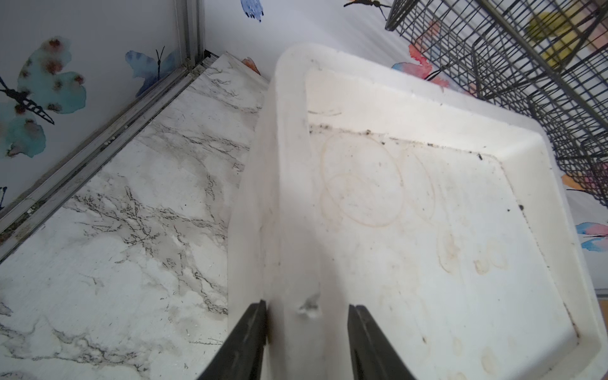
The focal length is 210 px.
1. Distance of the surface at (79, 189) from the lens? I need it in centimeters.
I'd say 26.7 centimeters.
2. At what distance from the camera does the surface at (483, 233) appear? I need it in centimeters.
The depth is 16.7 centimeters.
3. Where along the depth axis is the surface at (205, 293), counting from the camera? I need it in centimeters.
28.1 centimeters, roughly.
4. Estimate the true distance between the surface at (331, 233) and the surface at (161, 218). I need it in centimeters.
Estimated: 27.1 centimeters.
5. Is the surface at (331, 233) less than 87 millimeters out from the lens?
no
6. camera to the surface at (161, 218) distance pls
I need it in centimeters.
The surface at (161, 218) sits about 29.0 centimeters away.
